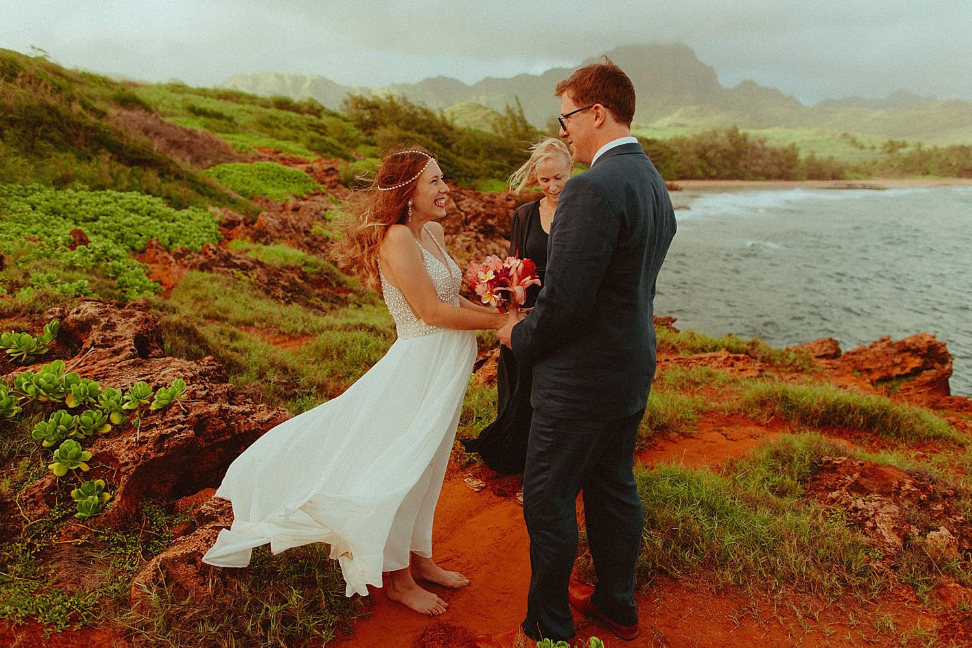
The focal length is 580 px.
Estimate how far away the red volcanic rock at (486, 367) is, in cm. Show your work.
Opposite edges: (488, 350), (484, 386)
Actual size ≈ 38.2 cm
Size in pixels = √((488 − 484)² + (386 − 350)²) = 36 px
Distance from the camera = focal length × actual size / size in pixels = 580 × 38.2 / 36 = 615.4 cm
